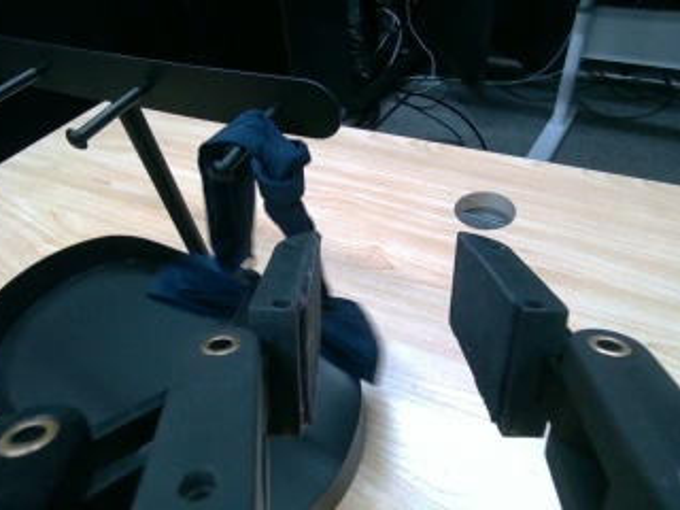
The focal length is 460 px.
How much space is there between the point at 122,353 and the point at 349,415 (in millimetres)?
170

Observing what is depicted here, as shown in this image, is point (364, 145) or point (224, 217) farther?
point (364, 145)

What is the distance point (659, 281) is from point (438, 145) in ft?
0.759

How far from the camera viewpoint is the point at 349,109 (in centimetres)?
165.7

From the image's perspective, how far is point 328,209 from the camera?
41.0 centimetres

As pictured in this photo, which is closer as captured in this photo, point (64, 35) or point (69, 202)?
point (69, 202)

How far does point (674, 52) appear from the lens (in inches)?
48.85

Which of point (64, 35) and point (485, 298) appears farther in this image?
point (64, 35)

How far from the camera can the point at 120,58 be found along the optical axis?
0.195m

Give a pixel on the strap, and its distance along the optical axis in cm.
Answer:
(256,177), 16.5 cm

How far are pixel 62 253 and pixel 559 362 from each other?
397mm

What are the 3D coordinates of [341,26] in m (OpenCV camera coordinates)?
(0.004, -0.726, 1.462)

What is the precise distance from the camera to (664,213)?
35.2 centimetres

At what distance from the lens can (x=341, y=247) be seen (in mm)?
375

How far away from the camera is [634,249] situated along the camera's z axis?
1.088 feet

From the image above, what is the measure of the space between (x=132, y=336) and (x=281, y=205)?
0.734 feet

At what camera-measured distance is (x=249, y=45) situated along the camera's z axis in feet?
4.976

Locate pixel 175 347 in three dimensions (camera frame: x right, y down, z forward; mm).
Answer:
(-114, 64, 324)
